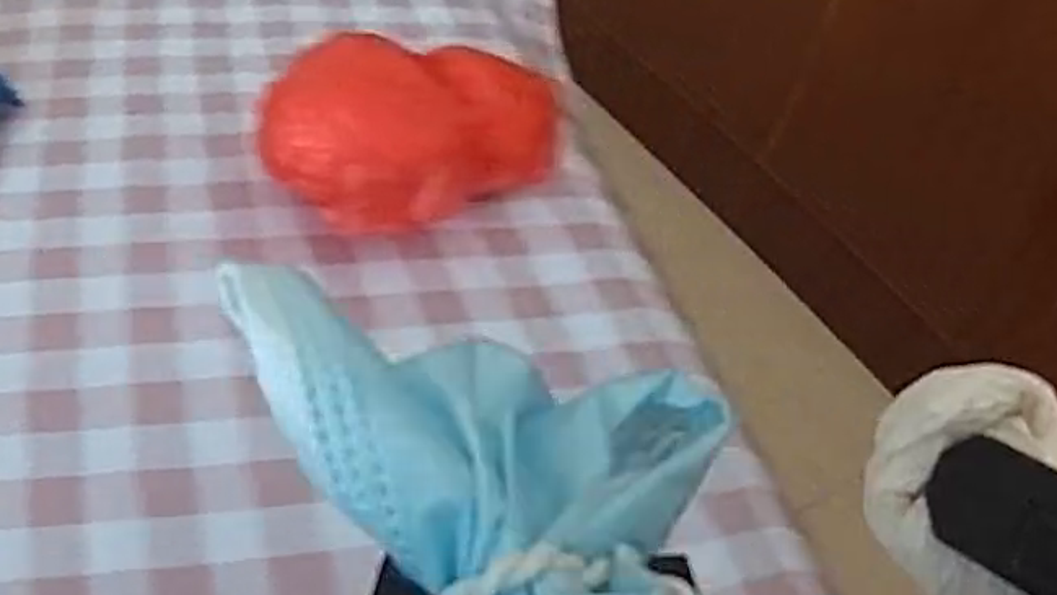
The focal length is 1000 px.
width (the red bag)	5.8 cm
the blue mask depth value	11.0 cm
the red bag distance from lens	28.6 cm
